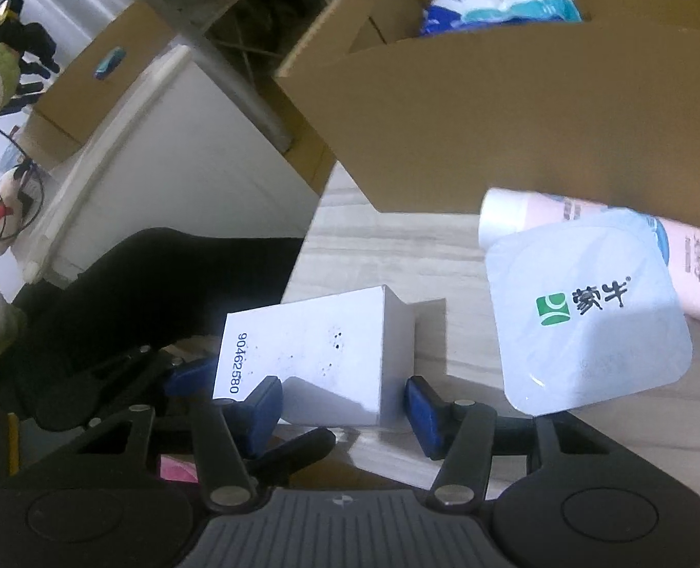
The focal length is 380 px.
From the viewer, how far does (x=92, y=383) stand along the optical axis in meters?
0.19

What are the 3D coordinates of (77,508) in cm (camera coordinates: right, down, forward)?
(-4.4, 3.7, 4.2)

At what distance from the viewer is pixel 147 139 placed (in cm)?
42.5

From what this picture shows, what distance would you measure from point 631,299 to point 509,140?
8.8cm

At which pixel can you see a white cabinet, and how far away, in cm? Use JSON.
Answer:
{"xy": [167, 159], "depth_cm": 46.1}

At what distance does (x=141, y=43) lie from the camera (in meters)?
0.47

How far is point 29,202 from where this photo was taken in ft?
1.78

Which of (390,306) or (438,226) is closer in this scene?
(390,306)

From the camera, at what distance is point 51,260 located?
345 millimetres

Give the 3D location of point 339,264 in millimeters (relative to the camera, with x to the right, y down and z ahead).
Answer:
(-7, -13, 251)

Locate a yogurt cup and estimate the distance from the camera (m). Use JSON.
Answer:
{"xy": [587, 318], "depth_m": 0.109}

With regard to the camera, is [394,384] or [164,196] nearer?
[394,384]

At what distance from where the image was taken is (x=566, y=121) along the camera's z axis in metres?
0.13

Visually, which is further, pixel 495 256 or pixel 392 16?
pixel 392 16

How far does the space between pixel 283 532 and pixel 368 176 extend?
201mm

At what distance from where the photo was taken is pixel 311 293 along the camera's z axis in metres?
0.25

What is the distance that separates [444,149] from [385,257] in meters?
0.08

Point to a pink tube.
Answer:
(695, 262)

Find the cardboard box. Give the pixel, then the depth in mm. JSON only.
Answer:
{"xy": [551, 113], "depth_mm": 127}

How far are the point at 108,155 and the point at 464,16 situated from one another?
1.380 feet

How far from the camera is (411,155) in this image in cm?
18.7
